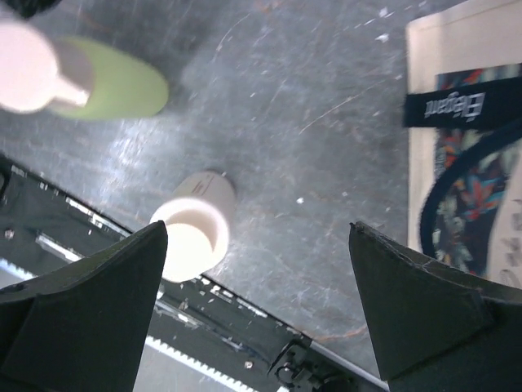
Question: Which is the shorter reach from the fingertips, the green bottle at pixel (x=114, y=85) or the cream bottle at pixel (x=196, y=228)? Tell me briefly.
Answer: The cream bottle sits closer.

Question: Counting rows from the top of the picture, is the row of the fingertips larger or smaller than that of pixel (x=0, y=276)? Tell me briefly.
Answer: The row number is smaller for the fingertips.

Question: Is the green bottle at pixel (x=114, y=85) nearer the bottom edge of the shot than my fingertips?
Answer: No.

